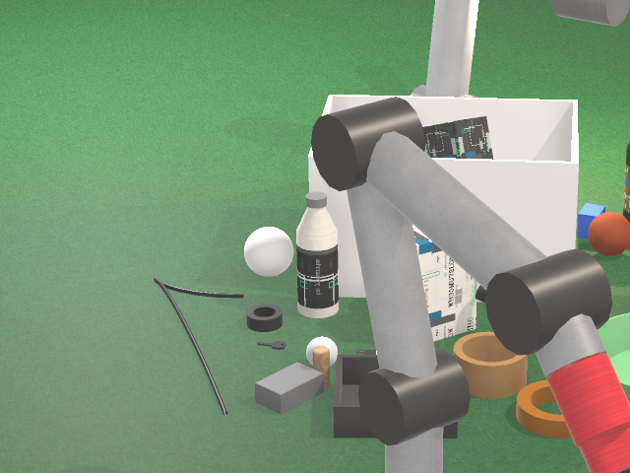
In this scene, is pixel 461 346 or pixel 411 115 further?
pixel 461 346

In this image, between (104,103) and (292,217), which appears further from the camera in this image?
(104,103)

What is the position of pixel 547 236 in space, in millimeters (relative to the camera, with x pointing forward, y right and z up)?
(2594, 331, 1)

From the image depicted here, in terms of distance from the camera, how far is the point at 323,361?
94.44 inches

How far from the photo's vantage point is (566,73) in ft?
11.70

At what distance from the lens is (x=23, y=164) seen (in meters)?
3.18

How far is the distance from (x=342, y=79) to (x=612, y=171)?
2.218 feet

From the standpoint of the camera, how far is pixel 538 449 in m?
2.27

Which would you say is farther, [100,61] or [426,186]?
[100,61]

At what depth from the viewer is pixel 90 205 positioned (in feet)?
9.86

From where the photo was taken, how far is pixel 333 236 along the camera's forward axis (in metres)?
2.57

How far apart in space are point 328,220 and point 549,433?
1.558 feet

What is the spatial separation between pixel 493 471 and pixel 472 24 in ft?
3.11

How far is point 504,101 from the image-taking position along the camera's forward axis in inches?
109.75

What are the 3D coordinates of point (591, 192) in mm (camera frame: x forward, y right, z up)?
(3015, 456, 72)

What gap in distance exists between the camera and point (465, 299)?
2539 mm

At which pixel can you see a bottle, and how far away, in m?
(317, 260), 2.573 m

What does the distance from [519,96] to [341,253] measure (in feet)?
3.04
